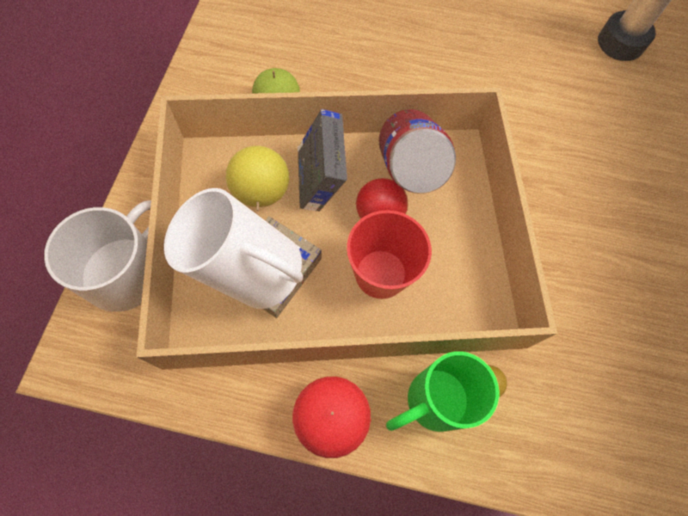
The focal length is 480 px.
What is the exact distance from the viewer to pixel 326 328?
1.745ft

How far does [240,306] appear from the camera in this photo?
1.764 ft

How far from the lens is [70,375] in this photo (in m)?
0.506

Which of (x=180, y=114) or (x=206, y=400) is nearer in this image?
(x=206, y=400)

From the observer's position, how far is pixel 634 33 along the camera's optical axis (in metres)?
0.666

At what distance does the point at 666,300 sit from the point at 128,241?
24.95 inches

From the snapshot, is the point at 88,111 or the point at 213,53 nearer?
the point at 213,53

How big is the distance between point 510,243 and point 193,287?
0.367 metres

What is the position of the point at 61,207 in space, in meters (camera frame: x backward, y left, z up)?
(-1.404, 0.827, 0.147)

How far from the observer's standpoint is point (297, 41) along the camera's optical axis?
2.261ft

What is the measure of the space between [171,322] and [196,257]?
4.22 inches

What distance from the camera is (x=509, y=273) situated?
55.9 centimetres

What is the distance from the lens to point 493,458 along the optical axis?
49.1cm

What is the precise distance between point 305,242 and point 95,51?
1511 millimetres

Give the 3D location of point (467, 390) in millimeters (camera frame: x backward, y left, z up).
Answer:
(-502, -129, -139)

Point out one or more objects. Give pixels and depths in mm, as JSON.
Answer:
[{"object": "jar", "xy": [416, 151], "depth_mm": 490}, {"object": "box", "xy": [322, 161], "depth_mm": 522}, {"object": "mug", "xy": [233, 259], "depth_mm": 408}]

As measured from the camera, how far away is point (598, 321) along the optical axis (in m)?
0.551

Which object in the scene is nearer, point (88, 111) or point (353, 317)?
point (353, 317)
